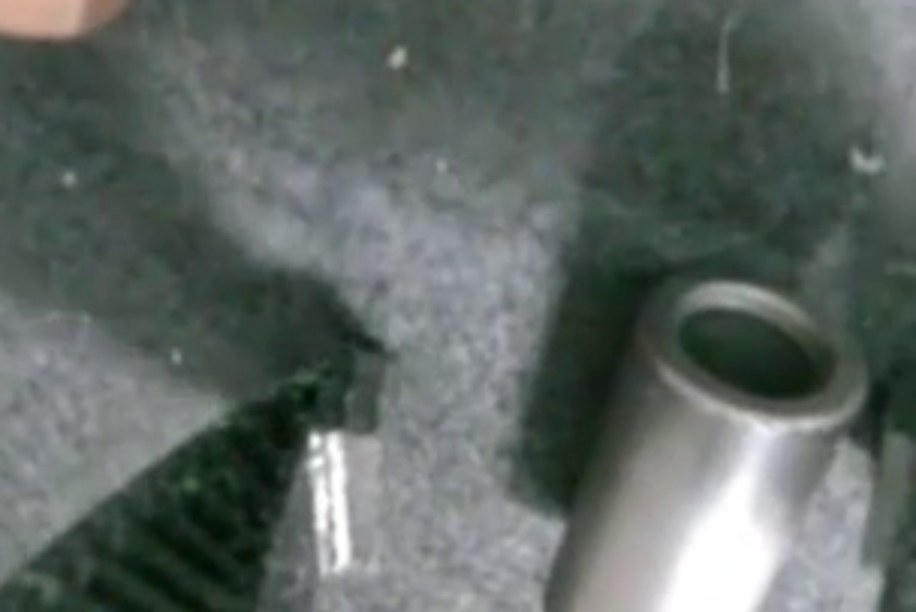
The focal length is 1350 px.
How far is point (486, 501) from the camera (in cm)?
14.8
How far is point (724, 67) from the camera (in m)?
0.115
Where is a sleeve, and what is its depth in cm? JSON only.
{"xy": [703, 495], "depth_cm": 12.2}
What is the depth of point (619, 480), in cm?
12.8
